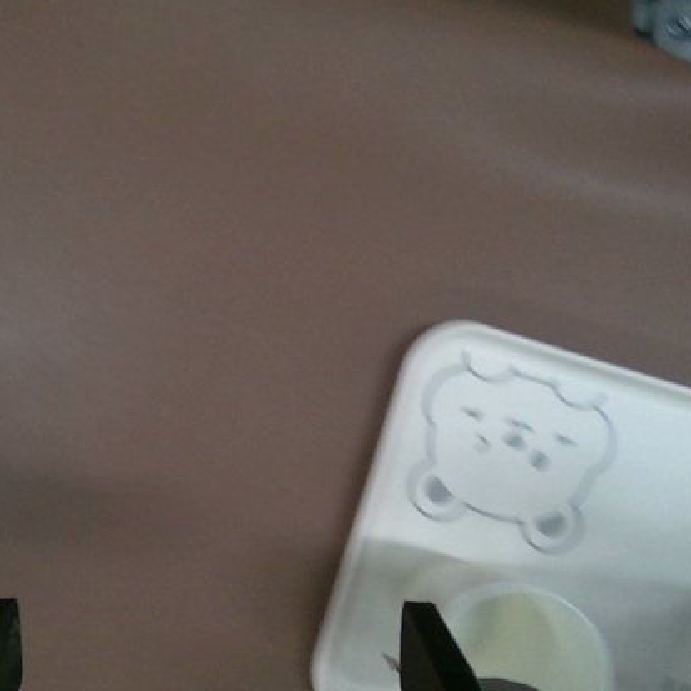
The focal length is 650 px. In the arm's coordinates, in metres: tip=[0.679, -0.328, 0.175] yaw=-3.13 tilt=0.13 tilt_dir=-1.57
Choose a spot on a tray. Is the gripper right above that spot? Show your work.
Tray: pixel (645, 466)
Where the gripper would land: (232, 522)
Error right in the picture ≈ 0.220 m
Error up in the picture ≈ 0.025 m
Picture right, in the arm's axes = (cos(yaw), sin(yaw)) = (cos(-3.13), sin(-3.13)) = (-1.000, -0.012)
Picture up, in the arm's axes = (-sin(yaw), cos(yaw)) = (0.012, -1.000)
Move = error right × picture right + error up × picture up = 0.220 × (-1.000, -0.012) + 0.025 × (0.012, -1.000) = (-0.220, -0.028) m
New position = tip + move = (0.679, -0.328) + (-0.220, -0.028) = (0.459, -0.356) m
Length of the move = √((-0.220)² + (-0.028)²) = 0.222 m
Lined up (within 0.02 m)? 0.222 ≥ 0.02, so no
